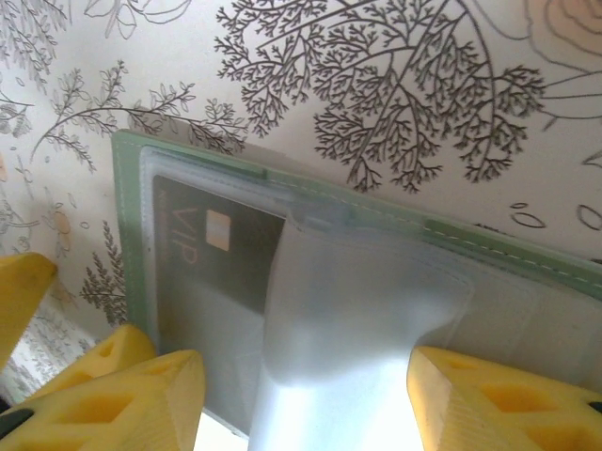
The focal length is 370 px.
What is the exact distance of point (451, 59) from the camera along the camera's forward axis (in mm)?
74

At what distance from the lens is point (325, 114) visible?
0.298 feet

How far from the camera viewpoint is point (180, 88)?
0.369 ft

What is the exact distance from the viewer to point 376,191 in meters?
0.090

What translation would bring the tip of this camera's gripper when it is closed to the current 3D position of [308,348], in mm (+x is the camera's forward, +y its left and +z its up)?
(5, 0, 3)

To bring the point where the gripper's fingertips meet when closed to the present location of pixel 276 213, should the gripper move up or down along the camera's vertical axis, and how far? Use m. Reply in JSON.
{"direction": "up", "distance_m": 0.039}

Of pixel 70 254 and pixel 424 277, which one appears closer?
pixel 424 277

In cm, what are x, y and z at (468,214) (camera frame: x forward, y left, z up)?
(8.0, -3.6, 0.2)

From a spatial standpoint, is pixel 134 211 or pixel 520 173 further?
pixel 134 211

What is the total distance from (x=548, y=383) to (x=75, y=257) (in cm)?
18.9

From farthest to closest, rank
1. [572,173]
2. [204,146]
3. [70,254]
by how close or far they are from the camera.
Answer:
[70,254] > [204,146] > [572,173]

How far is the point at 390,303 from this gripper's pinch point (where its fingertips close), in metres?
0.026

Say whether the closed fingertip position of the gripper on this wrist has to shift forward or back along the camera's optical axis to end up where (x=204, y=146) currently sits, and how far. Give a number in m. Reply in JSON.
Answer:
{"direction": "forward", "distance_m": 0.021}

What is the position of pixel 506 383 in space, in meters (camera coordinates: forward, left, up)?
(0.071, -0.039, -0.031)

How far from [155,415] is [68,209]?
135mm

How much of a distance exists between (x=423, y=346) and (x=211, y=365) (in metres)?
0.076

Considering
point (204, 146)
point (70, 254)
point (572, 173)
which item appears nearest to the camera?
point (572, 173)

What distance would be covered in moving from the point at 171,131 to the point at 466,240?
0.309ft

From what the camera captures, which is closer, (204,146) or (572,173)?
(572,173)

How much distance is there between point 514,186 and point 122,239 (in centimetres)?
12.4

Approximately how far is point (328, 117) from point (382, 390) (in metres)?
0.073

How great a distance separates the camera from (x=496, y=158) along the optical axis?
7.5 centimetres

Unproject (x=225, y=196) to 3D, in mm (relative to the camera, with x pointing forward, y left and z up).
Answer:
(100, 21, 8)

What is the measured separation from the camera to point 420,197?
8.5 cm

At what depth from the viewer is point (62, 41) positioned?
13.5 cm

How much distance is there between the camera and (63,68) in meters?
0.139

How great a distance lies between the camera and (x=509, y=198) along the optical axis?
0.075 metres
